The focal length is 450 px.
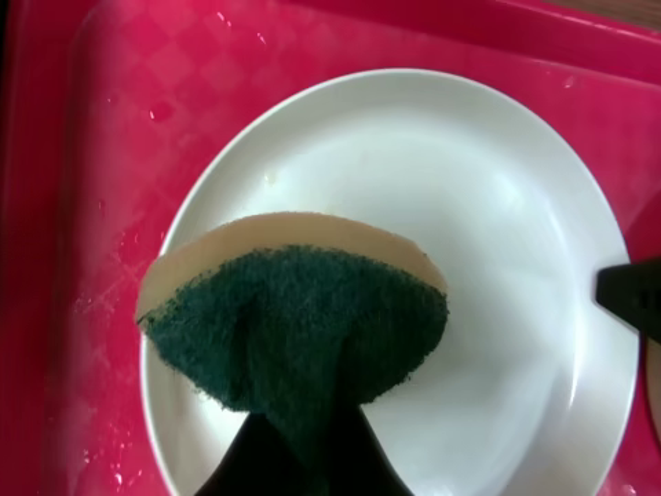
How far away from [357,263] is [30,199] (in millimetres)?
107

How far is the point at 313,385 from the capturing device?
3.02 inches

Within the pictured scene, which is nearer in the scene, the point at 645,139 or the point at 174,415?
the point at 174,415

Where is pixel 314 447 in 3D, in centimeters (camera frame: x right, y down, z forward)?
(-0.3, 3.5, 7.7)

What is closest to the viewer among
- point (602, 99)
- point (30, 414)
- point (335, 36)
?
point (30, 414)

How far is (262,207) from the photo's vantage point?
0.155 m

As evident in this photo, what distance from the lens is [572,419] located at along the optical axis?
192mm

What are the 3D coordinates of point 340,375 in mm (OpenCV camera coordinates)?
(2, 22, 79)

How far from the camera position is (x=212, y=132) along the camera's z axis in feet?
0.499

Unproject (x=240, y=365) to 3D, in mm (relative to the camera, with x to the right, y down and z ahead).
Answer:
(-16, 21, 77)

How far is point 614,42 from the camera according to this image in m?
0.196

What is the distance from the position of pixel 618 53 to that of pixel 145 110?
20.1 centimetres

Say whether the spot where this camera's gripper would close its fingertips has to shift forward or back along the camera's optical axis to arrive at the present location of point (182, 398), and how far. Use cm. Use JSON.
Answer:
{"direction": "forward", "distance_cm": 5.0}

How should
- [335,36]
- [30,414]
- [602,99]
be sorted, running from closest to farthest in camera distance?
[30,414] < [335,36] < [602,99]

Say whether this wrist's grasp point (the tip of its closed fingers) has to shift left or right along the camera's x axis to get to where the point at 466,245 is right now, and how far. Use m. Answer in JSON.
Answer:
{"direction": "right", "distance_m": 0.059}

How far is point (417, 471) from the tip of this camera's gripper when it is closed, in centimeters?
10.1

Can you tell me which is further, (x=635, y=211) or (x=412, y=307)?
(x=635, y=211)

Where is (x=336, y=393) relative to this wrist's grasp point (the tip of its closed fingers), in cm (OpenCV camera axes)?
(0.6, -0.9, -1.6)

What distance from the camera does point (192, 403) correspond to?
0.147 m

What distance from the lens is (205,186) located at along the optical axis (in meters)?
0.143

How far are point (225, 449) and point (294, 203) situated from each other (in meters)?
0.088

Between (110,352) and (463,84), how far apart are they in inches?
6.01

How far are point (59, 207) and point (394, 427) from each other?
0.140 meters

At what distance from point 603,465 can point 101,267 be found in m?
0.207

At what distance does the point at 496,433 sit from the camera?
0.184 meters

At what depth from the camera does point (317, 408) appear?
0.076 meters
